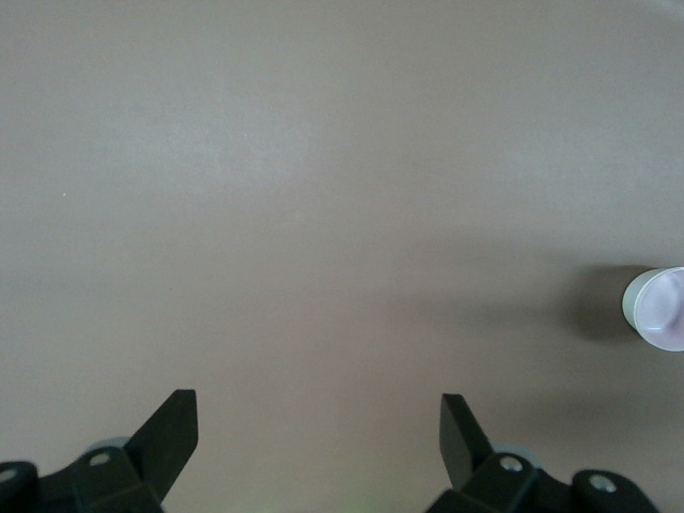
Tell me the distance between the point seen at 665,309 and the white bowl seen at 631,302. In mm, please. Roughly is fine. Just the number.

49

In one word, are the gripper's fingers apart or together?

Apart

From this vantage point, how far off is pixel 364,100? In mm, please. Roughly is fine. Just the number.

582

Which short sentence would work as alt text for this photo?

A robot gripper's two dark fingers hover over a plain pale surface with a small white container at the right edge.

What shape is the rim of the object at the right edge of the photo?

Round, like a circle

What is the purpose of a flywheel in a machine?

It stores rotational energy and helps keep the machine's speed steady.

What's the distance from my viewpoint to the white bowl seen at 631,302? In mm, please. Roughly is fine. Just the number.

590

Given 500 millimeters, is pixel 389,435 nearer the camera than that? (yes/no)

no

